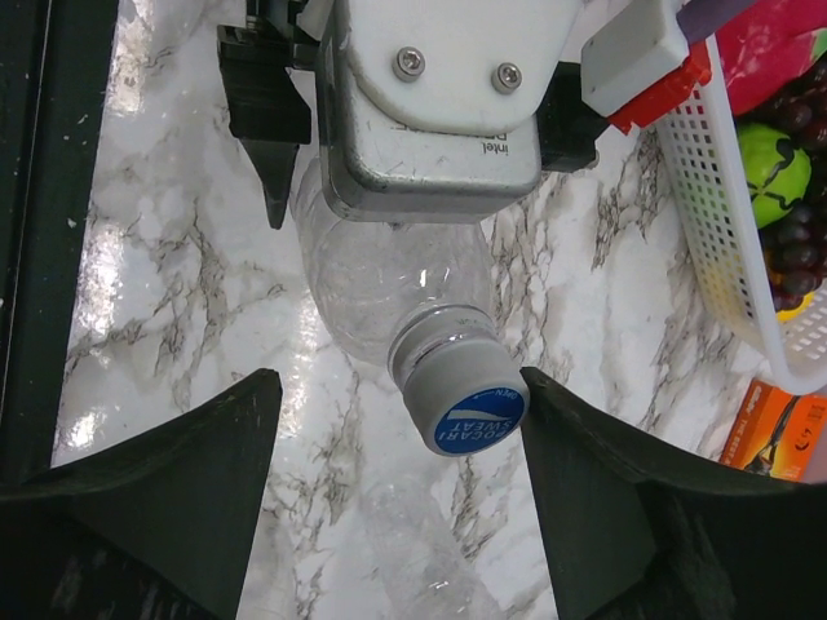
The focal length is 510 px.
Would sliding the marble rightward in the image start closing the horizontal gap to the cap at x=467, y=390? Yes
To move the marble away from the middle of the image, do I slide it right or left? Left
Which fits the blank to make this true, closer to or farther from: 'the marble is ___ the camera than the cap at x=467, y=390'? Farther from
